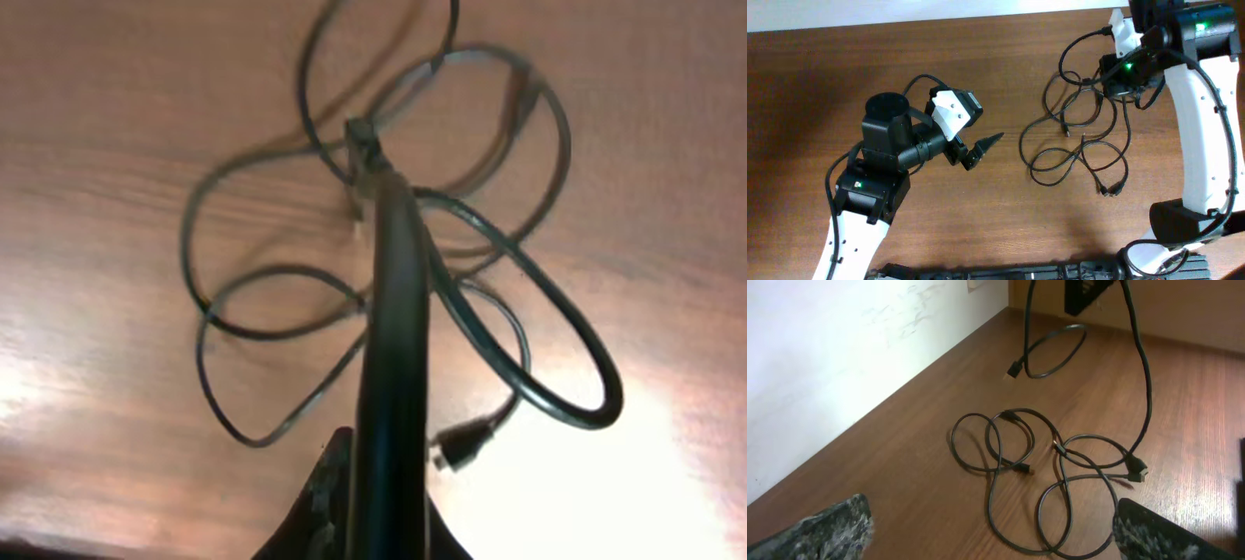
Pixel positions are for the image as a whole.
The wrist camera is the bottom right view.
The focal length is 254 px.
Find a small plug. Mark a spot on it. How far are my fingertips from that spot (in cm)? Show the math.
Where the fingertips would meet: pixel (994, 510), depth ≈ 9.5 cm
Small plug: pixel (1139, 470), depth ≈ 44.7 cm
Ahead = object depth - fingertip depth = 44.7 - 9.5 = 35.2 cm
Right of the fingertips ≈ 25.6 cm
Down from the fingertips ≈ 5.6 cm
Straight-line distance = √(ahead² + right² + down²) = √(35.2² + 25.6² + 5.6²) = 43.9 cm
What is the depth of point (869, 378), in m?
0.58
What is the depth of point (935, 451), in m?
0.52
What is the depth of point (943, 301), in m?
0.70
